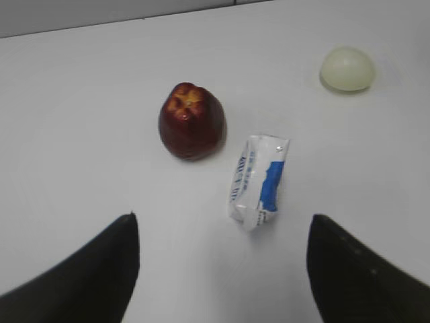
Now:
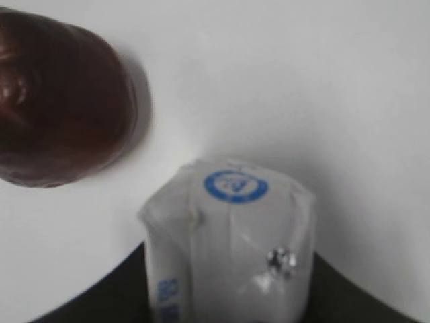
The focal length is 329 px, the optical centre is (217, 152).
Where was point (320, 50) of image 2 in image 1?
[294, 121]
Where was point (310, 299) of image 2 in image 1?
on the gripper
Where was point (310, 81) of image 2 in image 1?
[289, 133]
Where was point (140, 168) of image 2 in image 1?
[213, 159]
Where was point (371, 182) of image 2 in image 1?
[312, 176]
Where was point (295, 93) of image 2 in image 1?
[283, 137]
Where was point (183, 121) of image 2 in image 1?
[234, 142]
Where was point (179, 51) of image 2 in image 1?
[236, 114]
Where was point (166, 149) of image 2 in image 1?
[225, 152]
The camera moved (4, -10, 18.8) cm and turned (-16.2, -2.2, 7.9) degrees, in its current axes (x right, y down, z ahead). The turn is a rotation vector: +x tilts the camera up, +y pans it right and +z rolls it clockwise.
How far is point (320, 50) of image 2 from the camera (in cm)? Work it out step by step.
Same point in image 1: (294, 121)
Lens distortion: small
Corrected for the turn = (294, 121) rotated by (16.2, 2.2, -7.9) degrees = (302, 9)
Disparity in y = 9 - 50 = -41 px
Pixels from centre = 9 - 152 = -143 px
Depth = (focal length * move down - pixels from centre * move ahead) / disparity = (329 * (-10) - (-143) * 18.8) / (-41) = (-3290 - (-2688.4)) / (-41) = -601.6 / (-41) = 14.7 cm
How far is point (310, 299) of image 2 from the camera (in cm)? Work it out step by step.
Same point in image 1: it moves with the camera, so can't triangulate
Estimated depth ~ 6.9 cm
